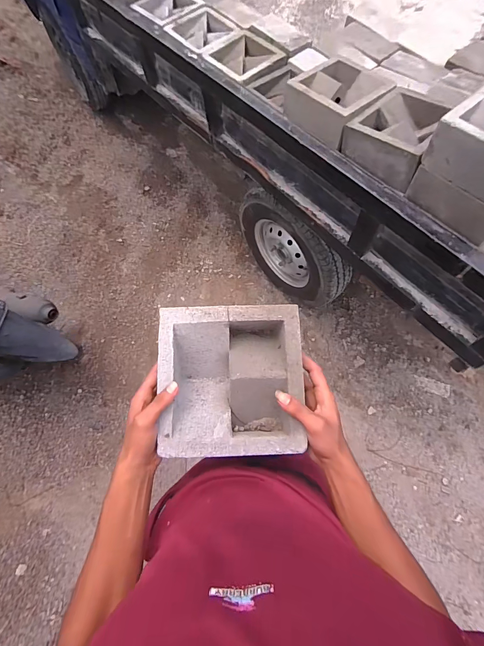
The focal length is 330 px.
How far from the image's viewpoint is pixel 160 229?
73.28 inches

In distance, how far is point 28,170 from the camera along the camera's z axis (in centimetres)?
198.6

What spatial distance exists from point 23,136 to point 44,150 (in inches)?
6.88

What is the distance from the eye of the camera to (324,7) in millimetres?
1426

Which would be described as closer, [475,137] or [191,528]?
[191,528]

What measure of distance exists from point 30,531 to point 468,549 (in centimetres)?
167.4

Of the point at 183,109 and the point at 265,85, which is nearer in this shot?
the point at 265,85

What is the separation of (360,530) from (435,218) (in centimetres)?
66.0

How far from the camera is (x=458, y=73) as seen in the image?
938 millimetres

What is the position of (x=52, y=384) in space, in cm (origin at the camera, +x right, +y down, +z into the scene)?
(-88.4, 28.9, 152.3)

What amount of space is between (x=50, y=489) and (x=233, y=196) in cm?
169.5

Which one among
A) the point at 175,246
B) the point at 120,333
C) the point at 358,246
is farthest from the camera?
the point at 175,246

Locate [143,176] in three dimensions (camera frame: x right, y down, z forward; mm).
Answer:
(-605, -900, 2004)

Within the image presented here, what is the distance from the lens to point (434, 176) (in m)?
0.682

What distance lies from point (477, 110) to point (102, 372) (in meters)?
1.568

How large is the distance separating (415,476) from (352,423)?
307 millimetres

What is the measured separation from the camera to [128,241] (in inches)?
71.55

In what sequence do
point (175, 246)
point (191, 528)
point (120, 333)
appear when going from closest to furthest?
1. point (191, 528)
2. point (120, 333)
3. point (175, 246)

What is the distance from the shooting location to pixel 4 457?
1.382 meters

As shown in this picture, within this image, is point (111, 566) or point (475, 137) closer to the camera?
point (111, 566)

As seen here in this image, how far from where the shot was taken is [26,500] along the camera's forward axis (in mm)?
1317

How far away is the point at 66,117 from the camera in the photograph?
217.6 centimetres

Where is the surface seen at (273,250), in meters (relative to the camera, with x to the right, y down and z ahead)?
(0.146, -0.332, 1.499)
